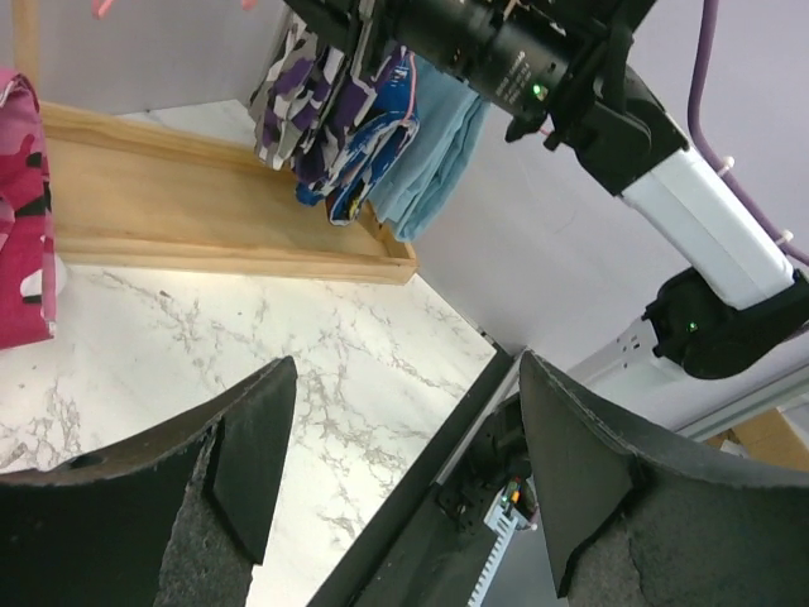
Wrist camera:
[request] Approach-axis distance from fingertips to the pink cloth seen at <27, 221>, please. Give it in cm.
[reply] 24.9 centimetres ahead.
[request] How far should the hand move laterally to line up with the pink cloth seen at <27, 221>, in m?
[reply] My estimate is 0.335 metres to the left.
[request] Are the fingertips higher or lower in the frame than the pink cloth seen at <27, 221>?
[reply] The fingertips are lower in the frame.
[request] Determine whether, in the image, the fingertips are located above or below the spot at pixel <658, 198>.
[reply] The fingertips appear below the spot at pixel <658, 198> in the image.
